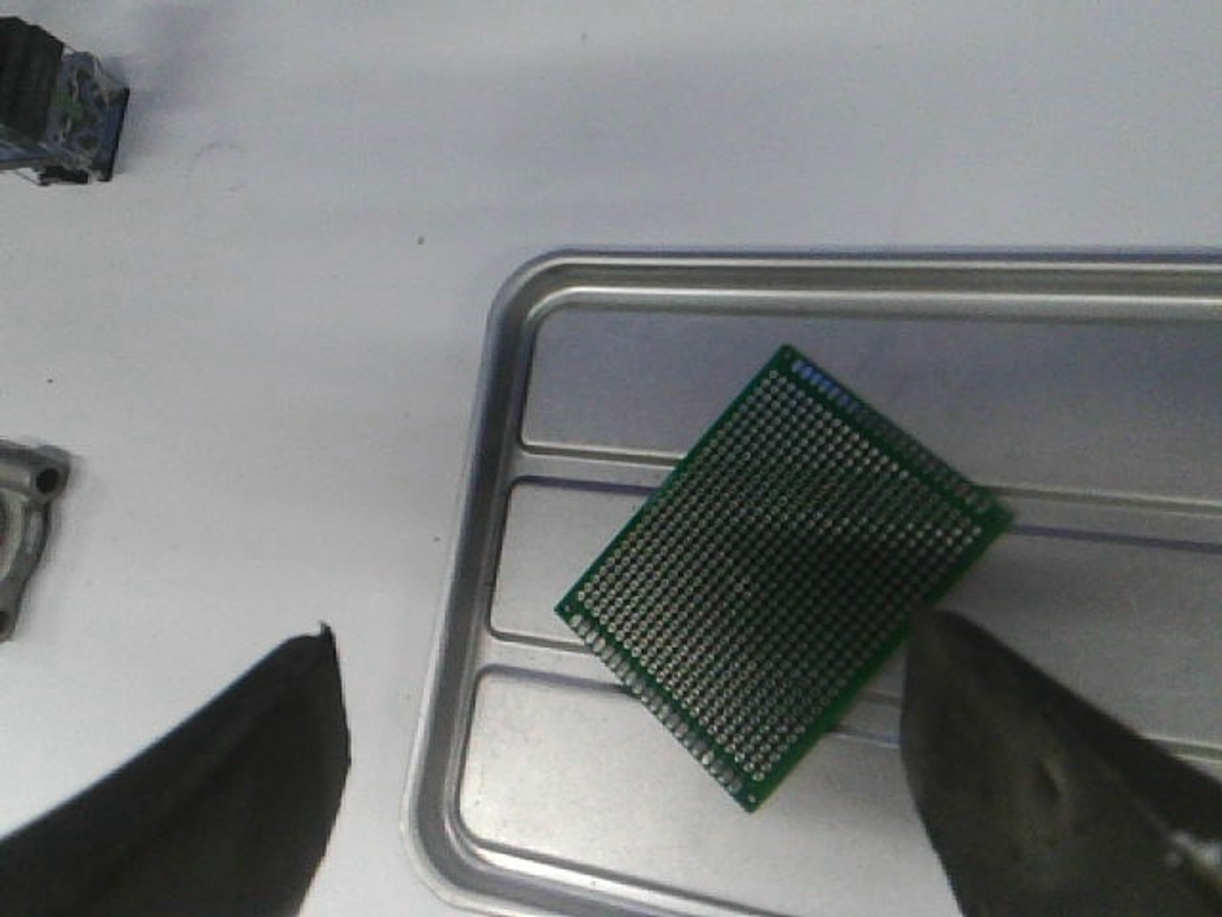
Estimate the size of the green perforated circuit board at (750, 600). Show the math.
Actual span ~ 8.1 cm
Edge pixels: (653, 712), (899, 430)
Apparent span = sqrt((899 - 653)**2 + (712 - 430)**2) = 374 px
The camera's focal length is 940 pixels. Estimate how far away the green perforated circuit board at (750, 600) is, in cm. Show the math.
Depth = focal length * actual span / apparent span = 940 * 8.1 / 374 = 20.4 cm
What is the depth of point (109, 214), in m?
0.29
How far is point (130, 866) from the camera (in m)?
0.07
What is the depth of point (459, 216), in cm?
25.3
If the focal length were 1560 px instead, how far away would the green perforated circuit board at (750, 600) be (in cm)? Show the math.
Depth = focal length * actual span / apparent span = 1560 * 8.1 / 374 = 33.8 cm
